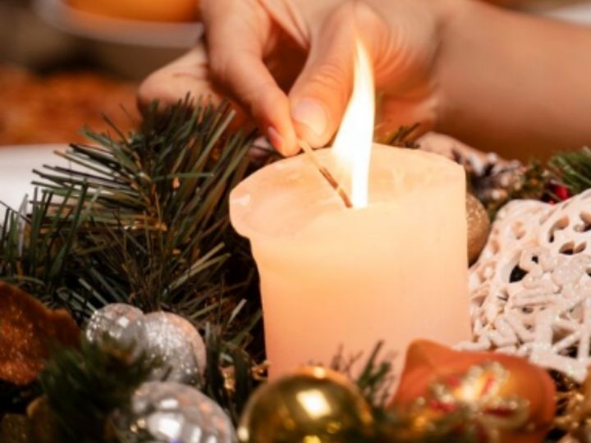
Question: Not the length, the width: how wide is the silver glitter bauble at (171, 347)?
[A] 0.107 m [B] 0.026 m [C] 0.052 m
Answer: B

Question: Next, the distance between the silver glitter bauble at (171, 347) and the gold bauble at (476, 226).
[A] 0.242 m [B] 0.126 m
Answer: B

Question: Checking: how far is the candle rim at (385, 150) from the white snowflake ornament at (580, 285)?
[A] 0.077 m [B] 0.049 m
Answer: A

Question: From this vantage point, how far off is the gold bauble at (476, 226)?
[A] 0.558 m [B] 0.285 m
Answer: A

